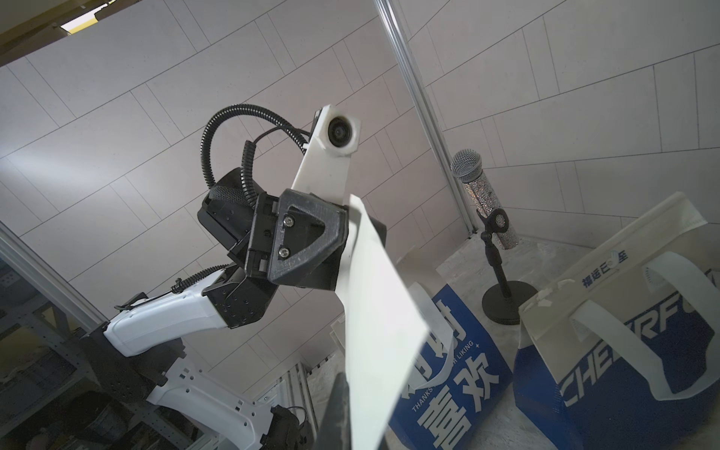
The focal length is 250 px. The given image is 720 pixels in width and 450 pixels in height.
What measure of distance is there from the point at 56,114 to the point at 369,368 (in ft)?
2.780

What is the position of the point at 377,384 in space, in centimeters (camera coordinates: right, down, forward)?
(0.7, 3.5, 6.4)

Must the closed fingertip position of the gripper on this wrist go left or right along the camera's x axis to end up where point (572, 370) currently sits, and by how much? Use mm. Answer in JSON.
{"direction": "right", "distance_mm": 222}

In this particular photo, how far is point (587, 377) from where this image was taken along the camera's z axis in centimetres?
25.5

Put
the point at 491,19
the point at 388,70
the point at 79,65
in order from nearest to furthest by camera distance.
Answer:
the point at 491,19 < the point at 79,65 < the point at 388,70

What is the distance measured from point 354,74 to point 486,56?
341mm

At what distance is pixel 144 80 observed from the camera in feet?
1.928

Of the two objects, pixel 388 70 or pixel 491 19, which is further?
pixel 388 70

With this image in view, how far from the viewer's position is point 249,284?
29.6 centimetres

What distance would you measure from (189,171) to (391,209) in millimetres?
575

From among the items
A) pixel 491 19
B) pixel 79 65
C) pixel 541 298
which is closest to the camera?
pixel 541 298

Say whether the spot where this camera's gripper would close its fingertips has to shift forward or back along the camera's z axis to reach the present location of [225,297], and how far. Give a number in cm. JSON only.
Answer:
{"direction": "forward", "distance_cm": 20.9}

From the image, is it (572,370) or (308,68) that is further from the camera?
(308,68)

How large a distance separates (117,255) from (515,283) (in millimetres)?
957

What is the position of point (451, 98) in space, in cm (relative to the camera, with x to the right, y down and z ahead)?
(27.7, -35.3, 67.9)

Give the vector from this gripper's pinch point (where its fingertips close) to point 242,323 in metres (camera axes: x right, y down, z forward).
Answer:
(-0.133, 0.048, 0.220)

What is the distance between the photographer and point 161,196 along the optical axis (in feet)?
2.060

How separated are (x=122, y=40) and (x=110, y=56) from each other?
0.042 meters

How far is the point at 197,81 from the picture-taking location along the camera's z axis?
2.039 feet

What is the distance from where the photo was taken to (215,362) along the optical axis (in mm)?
731

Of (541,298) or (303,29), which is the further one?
(303,29)

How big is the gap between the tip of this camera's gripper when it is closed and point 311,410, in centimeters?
64.2

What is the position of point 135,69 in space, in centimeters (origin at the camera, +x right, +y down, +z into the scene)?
(-49.0, -36.3, 58.0)

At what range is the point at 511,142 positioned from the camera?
603mm

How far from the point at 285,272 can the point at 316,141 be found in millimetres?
97

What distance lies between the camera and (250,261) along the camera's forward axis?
219 millimetres

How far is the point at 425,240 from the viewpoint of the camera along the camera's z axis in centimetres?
86.4
